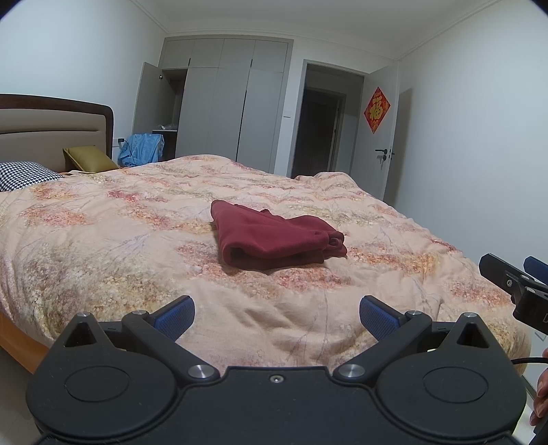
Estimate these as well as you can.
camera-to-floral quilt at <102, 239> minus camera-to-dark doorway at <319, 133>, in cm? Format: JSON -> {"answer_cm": -405}
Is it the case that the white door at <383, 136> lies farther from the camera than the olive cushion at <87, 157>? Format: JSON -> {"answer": true}
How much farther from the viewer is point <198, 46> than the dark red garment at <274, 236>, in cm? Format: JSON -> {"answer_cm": 209}
